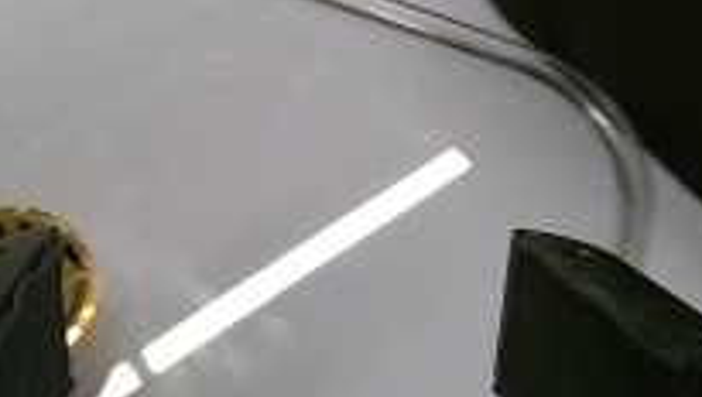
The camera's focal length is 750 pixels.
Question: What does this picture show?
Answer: Two dark gripper fingers are over a smooth grey surface with a bright white streak, a gold item at the left and a curved shiny edge at the top right.

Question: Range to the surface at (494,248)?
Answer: 19.1 cm

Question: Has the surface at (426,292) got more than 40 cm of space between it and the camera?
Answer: no

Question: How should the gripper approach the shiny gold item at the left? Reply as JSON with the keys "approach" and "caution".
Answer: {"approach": "move slowly and get a clearer view of it first", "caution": "it may be fixed in place, so do not pull hard"}

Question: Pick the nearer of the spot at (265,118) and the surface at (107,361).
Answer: the surface at (107,361)

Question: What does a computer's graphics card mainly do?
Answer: It mainly works out and produces the images shown on the screen.

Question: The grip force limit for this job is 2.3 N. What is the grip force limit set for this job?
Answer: The grip force limit is 2.3 N.

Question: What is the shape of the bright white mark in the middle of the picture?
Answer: A long, straight, narrow bar

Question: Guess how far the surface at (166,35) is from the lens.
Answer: 20.4 cm

